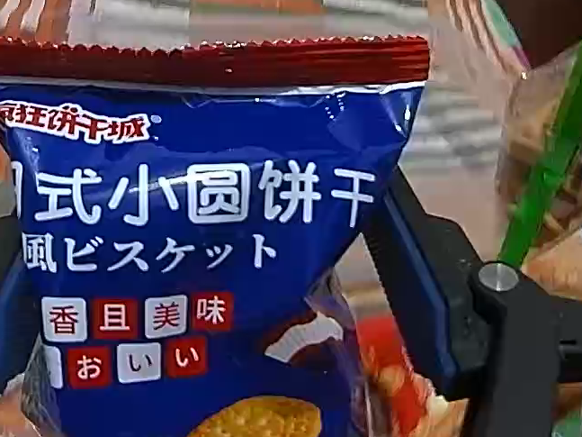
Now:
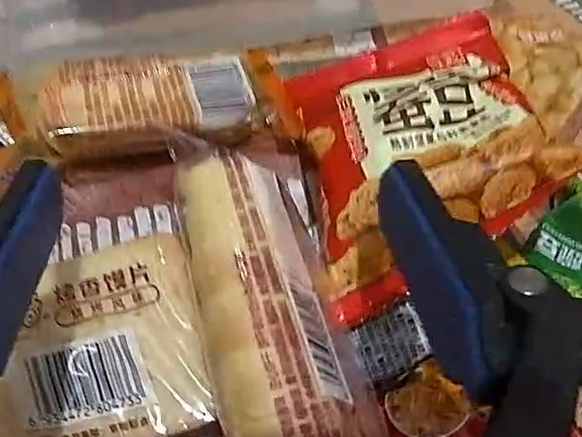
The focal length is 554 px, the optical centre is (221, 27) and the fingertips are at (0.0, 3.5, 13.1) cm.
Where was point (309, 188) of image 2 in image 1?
[381, 409]
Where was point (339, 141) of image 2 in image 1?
[407, 382]
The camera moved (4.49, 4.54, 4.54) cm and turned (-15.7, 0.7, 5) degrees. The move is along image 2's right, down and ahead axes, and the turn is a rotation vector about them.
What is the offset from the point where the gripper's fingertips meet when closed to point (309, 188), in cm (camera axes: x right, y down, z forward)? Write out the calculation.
Same point in image 1: (381, 409)
Lens distortion: too large to triangulate
Estimated depth ≈ 17.8 cm
Right of the camera ≈ 2.9 cm
Down from the camera ≈ 5.4 cm
Offset = (right, down, depth) - fingertips = (2.9, 5.4, 17.8) - (0.0, 3.5, 13.1) = (2.9, 1.9, 4.7) cm
Would closing now pinch that exact spot? no
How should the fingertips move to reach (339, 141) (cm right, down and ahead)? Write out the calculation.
Same point in image 1: (407, 382)
Lens distortion: too large to triangulate
Estimated depth ≈ 16.2 cm
Right of the camera ≈ 3.5 cm
Down from the camera ≈ 3.5 cm
Offset = (right, down, depth) - fingertips = (3.5, 3.5, 16.2) - (0.0, 3.5, 13.1) = (3.5, 0.0, 3.1) cm
Would closing now pinch that exact spot? no
